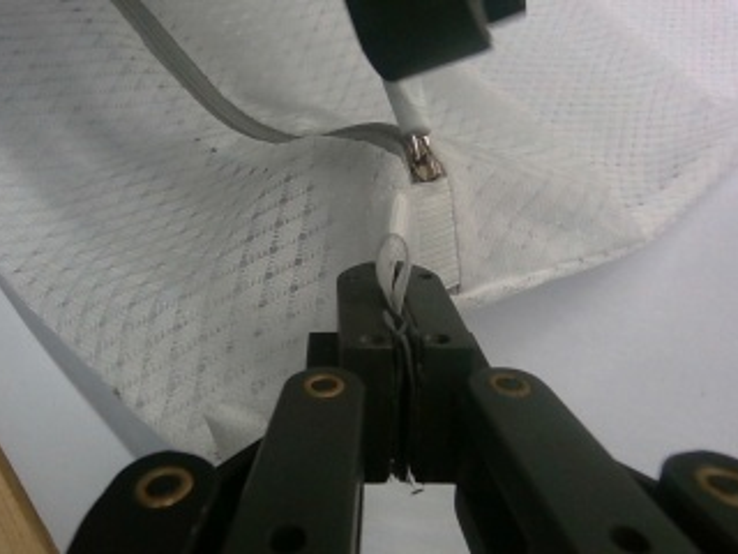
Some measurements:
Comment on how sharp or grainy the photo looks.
The photo is slightly soft and low in resolution, though the main objects are still easy to make out.
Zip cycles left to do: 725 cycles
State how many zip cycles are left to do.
There are 725 zip cycles left to do.
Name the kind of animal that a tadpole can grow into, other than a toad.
A frog
How much is the distance from the spot at pixel (307, 377) to the grey zipper tape seen at (199, 98)? Tell me briefly.
Straight line: 14.0 cm.
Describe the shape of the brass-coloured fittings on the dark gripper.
The brass-coloured fittings are round rings with a hole in the middle.
Figure out whether the spot at pixel (494, 125) or the spot at pixel (151, 328) is nearer the camera. Answer in a sentence.
The spot at pixel (151, 328) is closer to the camera.
Is the grey zipper tape seen at (199, 98) more distant from the camera than 8 cm?
yes
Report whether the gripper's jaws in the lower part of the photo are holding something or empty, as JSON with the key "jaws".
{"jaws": "holding something"}
Depth to the spot at pixel (570, 151), please. Tell me briefly.
Depth: 21.6 cm.
